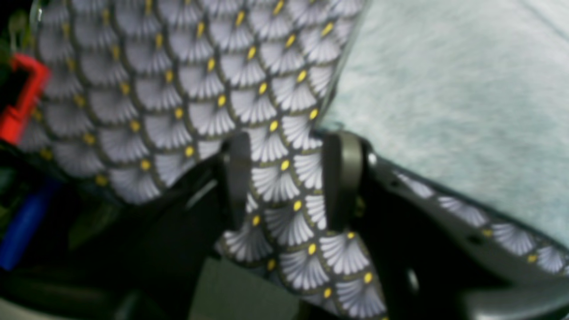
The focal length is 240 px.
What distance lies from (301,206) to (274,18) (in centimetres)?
13.2

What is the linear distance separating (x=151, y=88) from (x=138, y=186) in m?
0.07

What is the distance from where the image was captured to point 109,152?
15.3cm

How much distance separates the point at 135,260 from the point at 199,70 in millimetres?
141

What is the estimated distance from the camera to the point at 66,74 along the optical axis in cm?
15.6

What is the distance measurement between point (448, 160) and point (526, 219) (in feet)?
0.21

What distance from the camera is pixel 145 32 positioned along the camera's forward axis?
16.3 centimetres

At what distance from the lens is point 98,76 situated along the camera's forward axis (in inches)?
6.21

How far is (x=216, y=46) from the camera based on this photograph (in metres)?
0.17

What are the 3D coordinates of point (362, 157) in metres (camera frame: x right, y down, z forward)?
(0.027, -0.002, 0.088)

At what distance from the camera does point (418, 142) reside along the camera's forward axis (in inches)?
6.38

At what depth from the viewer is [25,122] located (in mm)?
151

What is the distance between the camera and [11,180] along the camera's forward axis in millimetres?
169

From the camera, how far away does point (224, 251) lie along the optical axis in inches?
5.88

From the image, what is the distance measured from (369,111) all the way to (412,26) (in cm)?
7.1

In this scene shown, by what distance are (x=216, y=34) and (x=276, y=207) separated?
125mm

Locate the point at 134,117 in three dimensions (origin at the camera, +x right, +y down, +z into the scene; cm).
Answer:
(-10.1, -3.0, 15.6)

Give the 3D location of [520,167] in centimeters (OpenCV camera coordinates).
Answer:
(15.8, 0.3, 16.3)
